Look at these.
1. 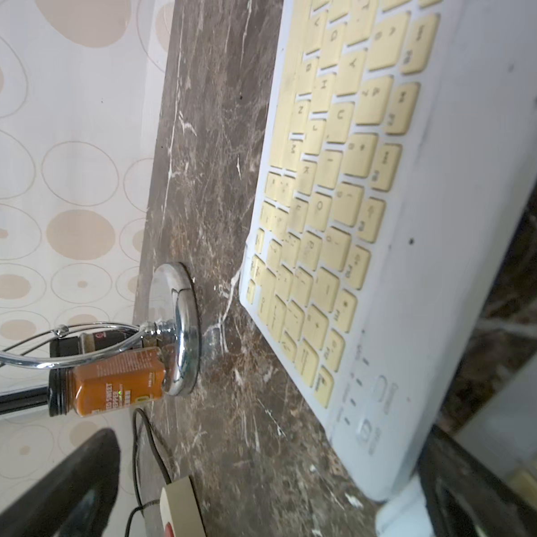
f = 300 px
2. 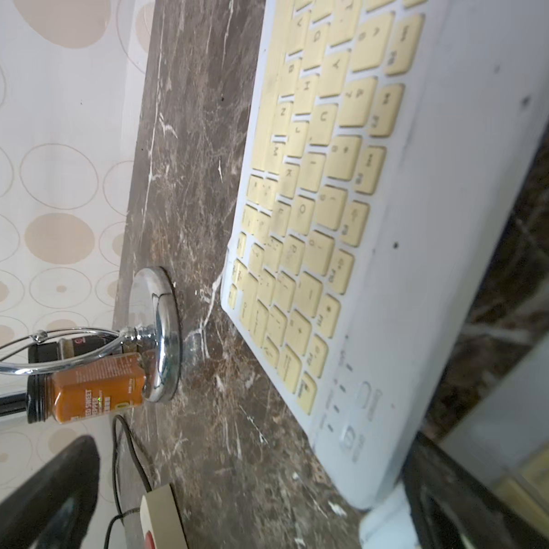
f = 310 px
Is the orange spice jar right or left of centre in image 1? left
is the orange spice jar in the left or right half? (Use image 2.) left
